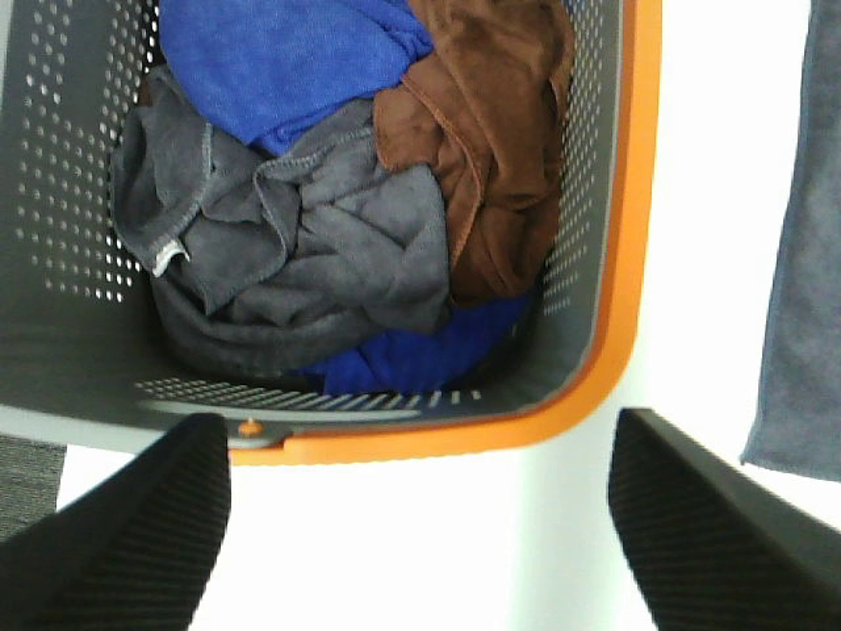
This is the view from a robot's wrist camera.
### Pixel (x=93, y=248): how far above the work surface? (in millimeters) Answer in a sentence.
Pixel (x=93, y=248) is 82 mm above the work surface.

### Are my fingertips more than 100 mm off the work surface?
Yes

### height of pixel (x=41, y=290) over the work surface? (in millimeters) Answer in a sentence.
Pixel (x=41, y=290) is 123 mm above the work surface.

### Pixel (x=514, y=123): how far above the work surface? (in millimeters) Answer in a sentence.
Measured up from the work surface, pixel (x=514, y=123) is at 83 mm.

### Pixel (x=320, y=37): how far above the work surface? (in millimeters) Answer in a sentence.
Measured up from the work surface, pixel (x=320, y=37) is at 63 mm.

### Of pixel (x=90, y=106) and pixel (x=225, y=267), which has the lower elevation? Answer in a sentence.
Of pixel (x=90, y=106) and pixel (x=225, y=267), pixel (x=225, y=267) is lower.

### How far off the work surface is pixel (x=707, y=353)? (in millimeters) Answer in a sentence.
Relative to the work surface, the height of pixel (x=707, y=353) is 0 mm.

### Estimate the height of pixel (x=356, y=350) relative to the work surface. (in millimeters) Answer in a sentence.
Pixel (x=356, y=350) is 54 mm above the work surface.

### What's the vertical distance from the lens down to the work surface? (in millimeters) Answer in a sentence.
The lens's height over the work surface is 410 mm.

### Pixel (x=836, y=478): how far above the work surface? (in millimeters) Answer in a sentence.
Measured up from the work surface, pixel (x=836, y=478) is at 0 mm.

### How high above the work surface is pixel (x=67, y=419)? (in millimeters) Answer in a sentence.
Pixel (x=67, y=419) is 192 mm above the work surface.

